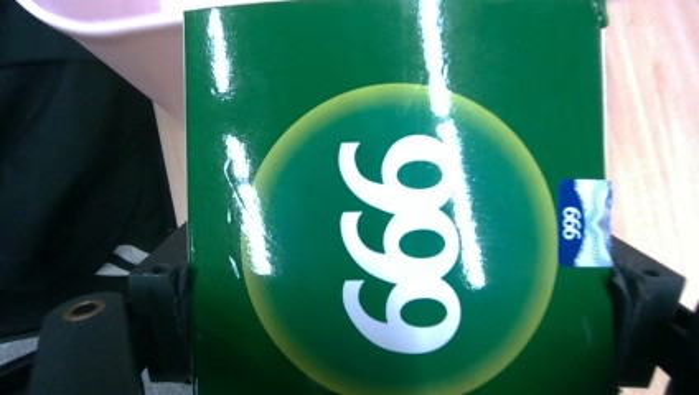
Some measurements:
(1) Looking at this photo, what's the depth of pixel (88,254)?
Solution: about 310 millimetres
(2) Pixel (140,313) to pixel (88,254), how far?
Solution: about 311 millimetres
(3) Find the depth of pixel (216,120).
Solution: about 66 millimetres
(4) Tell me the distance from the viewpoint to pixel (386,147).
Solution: about 65 millimetres
